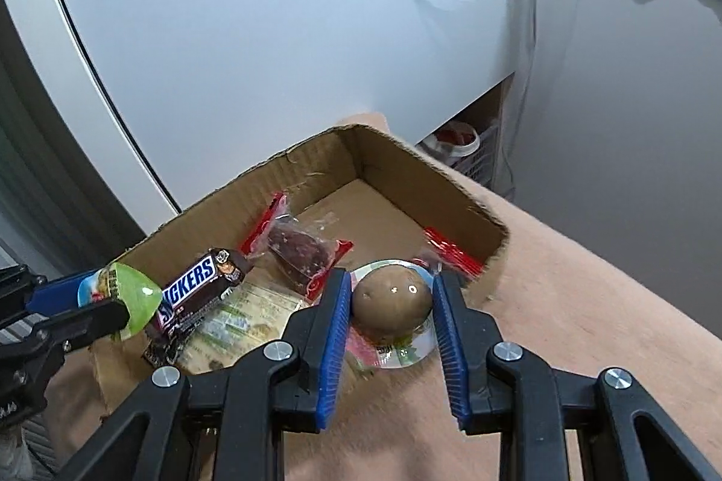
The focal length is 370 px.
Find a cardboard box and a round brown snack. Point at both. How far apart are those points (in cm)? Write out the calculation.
Cardboard box: pixel (382, 190), depth ≈ 31.2 cm
Round brown snack: pixel (392, 299), depth ≈ 11.4 cm
Difference in the image plane ≈ 3.3 cm
Depth difference = 31.2 - 11.4 = 19.8 cm
Distance = sqrt(difference in the image plane^2 + depth difference^2) = sqrt(3.3^2 + 19.8^2) = 20.1 cm
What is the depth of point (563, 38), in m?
0.56
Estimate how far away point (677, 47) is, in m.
0.41
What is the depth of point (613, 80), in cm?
53.2
